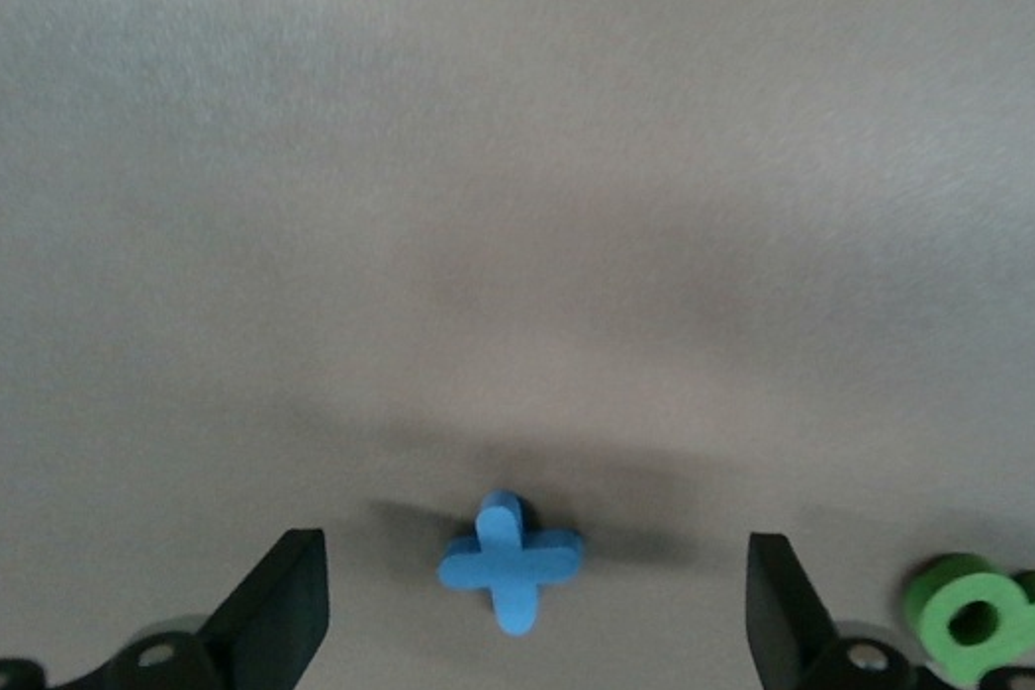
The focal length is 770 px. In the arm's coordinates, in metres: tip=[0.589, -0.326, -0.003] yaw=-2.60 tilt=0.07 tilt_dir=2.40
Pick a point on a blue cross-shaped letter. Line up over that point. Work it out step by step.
Blue cross-shaped letter: pixel (505, 560)
Spot straight below the gripper: (536, 581)
Gap right in the image ≈ -0.007 m
Gap up in the image ≈ 0.006 m
Image right, in the arm's axes = (cos(yaw), sin(yaw)) = (cos(-2.60), sin(-2.60)) = (-0.857, -0.516)
Image up, in the arm's axes = (-sin(yaw), cos(yaw)) = (0.516, -0.857)
Move = gap right × image right + gap up × image up = -0.007 × (-0.857, -0.516) + 0.006 × (0.516, -0.857) = (0.009, -0.002) m
Target = tip + move = (0.589, -0.326) + (0.009, -0.002) = (0.598, -0.328) m
Length of the move = √(0.009² + (-0.002)²) = 0.009 m
Already lined up (within 0.02 m)? 0.009 < 0.02, so yes
